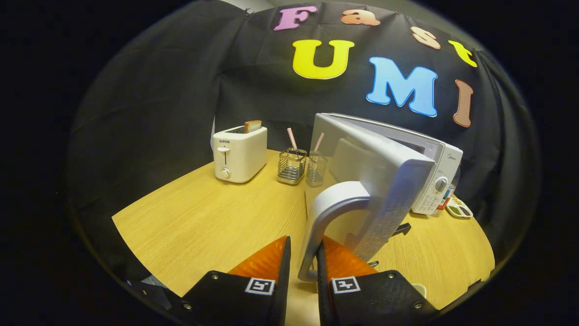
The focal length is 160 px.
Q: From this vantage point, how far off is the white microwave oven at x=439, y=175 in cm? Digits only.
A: 27.2
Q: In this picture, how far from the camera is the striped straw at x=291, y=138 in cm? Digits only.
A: 57.7
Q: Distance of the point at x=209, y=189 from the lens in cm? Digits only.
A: 43.5
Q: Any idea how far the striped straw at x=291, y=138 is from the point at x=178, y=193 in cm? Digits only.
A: 43.9
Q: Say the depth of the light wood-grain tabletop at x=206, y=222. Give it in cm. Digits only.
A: 30.3
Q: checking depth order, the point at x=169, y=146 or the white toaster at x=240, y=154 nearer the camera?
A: white toaster at x=240, y=154
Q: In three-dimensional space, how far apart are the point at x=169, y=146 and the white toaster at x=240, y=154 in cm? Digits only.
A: 53.2
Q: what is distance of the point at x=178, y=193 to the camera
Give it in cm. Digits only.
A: 40.0
